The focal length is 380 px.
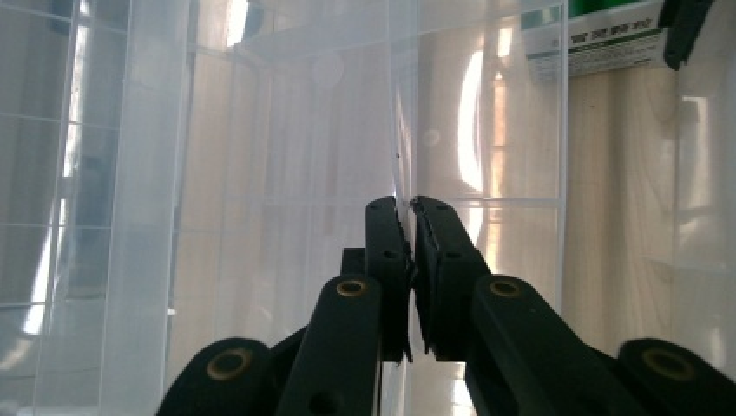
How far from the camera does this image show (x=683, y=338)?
22.6cm

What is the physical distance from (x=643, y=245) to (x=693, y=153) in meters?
0.063

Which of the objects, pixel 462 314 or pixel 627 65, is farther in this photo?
pixel 627 65

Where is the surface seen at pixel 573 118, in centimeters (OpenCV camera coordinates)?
(14.2, -6.2, 26.0)

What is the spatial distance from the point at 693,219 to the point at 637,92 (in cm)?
8.6

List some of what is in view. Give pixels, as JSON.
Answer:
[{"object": "thin clear wall", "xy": [394, 130]}]

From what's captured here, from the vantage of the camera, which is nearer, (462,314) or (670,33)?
(462,314)

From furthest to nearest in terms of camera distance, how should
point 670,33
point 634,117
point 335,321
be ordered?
1. point 634,117
2. point 670,33
3. point 335,321

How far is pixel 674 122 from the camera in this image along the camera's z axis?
0.764 feet

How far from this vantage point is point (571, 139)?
261 mm

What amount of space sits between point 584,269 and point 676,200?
6.8 centimetres

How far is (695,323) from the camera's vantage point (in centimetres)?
22.3

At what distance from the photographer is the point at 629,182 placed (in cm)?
24.3

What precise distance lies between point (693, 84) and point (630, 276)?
0.409ft

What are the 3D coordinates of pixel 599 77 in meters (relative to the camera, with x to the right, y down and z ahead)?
(0.156, -0.088, 0.253)

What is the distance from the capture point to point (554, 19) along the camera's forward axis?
0.196 m

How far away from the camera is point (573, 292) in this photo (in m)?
0.254

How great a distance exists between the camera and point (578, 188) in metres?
0.257
